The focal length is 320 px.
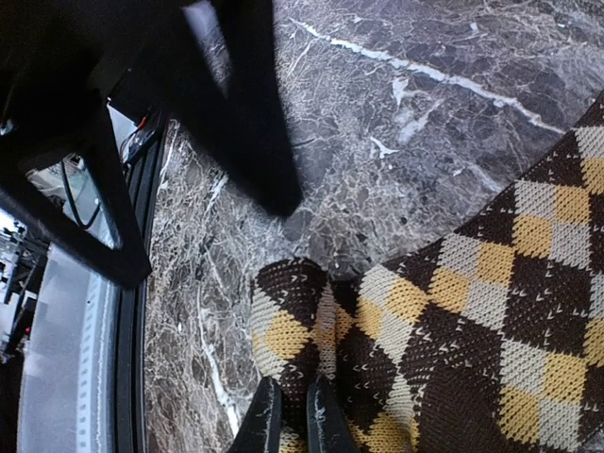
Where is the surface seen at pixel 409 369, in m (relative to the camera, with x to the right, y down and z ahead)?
(0.031, 0.038, 0.077)

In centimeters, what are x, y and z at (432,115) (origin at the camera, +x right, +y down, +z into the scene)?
(5.8, -4.6, 12.1)

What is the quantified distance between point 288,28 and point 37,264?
0.70 m

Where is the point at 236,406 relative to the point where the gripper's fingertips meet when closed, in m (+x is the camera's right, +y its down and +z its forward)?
(-0.024, 0.023, 0.027)

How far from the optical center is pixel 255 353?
93 mm

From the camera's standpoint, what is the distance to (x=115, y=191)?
11.0cm

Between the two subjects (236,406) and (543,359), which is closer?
(543,359)

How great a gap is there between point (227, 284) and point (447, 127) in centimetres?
12.3

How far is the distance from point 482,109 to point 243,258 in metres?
0.13

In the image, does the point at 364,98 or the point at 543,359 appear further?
the point at 364,98

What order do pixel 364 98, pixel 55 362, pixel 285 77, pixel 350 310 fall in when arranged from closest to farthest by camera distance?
pixel 350 310, pixel 364 98, pixel 285 77, pixel 55 362

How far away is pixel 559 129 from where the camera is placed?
0.272ft

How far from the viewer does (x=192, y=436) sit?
12.7 cm

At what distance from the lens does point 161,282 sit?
0.20m

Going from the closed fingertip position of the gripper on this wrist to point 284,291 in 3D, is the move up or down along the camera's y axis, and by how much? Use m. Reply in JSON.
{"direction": "up", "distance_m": 0.033}

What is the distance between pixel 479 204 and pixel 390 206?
3.4cm

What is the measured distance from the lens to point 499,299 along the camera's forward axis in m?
0.07

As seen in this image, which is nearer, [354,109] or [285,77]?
[354,109]

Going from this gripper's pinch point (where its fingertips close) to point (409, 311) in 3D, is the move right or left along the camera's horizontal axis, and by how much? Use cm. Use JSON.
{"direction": "right", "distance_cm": 3.2}

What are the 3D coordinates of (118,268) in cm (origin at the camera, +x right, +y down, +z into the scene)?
(-6.0, 1.4, 10.0)

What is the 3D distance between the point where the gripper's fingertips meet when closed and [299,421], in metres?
0.02

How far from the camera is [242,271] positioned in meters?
0.15

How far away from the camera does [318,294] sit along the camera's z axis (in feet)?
0.32

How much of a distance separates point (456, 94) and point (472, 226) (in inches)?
2.52

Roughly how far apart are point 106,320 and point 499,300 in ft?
0.87

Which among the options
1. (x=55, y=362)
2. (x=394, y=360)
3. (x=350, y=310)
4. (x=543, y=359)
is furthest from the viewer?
(x=55, y=362)

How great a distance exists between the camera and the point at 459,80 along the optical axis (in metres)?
0.12
